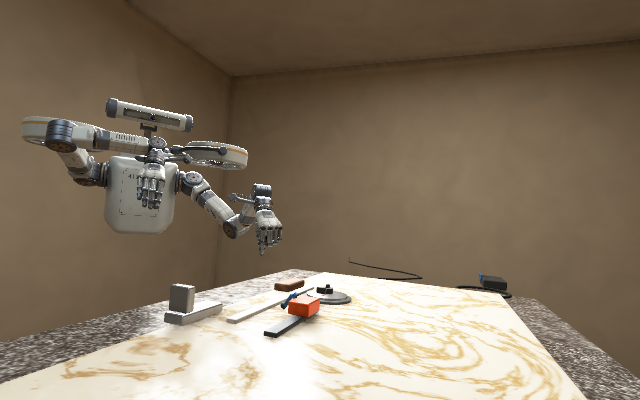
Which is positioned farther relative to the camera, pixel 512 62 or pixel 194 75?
pixel 194 75

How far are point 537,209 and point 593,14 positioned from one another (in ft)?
5.125

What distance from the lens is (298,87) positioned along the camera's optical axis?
13.063 feet

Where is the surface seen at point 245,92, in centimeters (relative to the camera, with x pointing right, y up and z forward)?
(-90.5, 130.7, 422.3)

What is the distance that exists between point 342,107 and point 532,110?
180.6 cm

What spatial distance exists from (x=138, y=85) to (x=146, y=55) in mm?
299

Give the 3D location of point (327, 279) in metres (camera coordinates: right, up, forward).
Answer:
(0.035, -0.375, 1.638)

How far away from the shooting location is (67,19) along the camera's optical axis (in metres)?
2.460

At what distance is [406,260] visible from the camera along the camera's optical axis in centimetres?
341.9

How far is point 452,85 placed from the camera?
3.405m

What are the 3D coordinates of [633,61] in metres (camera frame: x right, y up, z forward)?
(2.636, 1.164, 2.921)

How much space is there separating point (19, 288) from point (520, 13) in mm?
4065

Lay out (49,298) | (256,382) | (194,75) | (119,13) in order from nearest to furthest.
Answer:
1. (256,382)
2. (49,298)
3. (119,13)
4. (194,75)

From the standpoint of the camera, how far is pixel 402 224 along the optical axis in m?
3.460

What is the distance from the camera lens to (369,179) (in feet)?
11.848

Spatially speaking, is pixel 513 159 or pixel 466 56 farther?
pixel 466 56

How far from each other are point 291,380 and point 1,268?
2.495 m

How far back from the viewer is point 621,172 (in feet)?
9.474

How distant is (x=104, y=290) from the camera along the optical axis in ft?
9.262

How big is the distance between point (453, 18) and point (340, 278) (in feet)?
7.789

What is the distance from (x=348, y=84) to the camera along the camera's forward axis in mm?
3776

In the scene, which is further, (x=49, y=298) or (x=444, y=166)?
(x=444, y=166)

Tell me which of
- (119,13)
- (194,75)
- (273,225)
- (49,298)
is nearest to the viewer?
(273,225)
